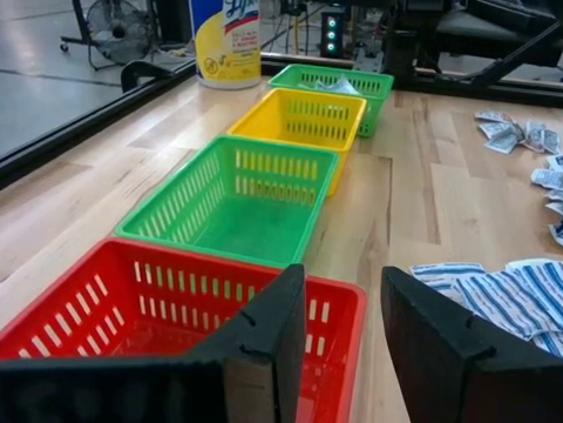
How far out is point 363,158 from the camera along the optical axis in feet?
1.534

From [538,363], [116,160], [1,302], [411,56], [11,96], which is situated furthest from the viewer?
[11,96]

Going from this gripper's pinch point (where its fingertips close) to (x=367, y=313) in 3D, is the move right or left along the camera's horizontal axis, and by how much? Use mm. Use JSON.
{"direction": "right", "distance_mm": 44}

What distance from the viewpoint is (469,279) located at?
27.5 centimetres

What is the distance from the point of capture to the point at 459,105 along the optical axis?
2.052 feet

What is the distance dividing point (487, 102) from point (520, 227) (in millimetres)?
375

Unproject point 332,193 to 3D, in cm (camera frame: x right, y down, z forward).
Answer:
(5.3, -1.9, 39.2)

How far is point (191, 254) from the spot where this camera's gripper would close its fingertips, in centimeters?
13.9

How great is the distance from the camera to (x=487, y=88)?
662 millimetres

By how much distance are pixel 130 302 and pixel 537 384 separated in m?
0.256

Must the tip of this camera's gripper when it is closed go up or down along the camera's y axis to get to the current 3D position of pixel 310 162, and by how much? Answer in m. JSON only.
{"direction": "up", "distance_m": 0.065}

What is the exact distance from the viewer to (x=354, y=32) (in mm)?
762

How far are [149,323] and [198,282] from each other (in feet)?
0.199

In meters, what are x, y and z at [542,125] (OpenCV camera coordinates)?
(0.392, -0.130, 0.539)

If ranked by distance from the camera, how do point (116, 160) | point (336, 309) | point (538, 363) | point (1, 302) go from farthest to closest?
1. point (116, 160)
2. point (1, 302)
3. point (336, 309)
4. point (538, 363)

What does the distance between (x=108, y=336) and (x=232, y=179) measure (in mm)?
183

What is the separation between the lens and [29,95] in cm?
252.0

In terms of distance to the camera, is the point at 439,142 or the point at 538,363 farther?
the point at 439,142

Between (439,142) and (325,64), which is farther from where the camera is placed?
(325,64)

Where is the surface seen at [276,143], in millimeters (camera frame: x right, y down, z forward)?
(-4, -61, 346)

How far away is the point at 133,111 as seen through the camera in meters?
0.585

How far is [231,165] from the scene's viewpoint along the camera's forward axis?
37.1cm

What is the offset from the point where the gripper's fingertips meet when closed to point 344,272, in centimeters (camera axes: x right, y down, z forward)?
(3.3, 2.9, 20.1)

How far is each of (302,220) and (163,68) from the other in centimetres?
45.0

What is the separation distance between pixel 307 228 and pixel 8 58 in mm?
3812

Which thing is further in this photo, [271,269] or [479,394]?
[271,269]

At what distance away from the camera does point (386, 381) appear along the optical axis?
23.1 centimetres
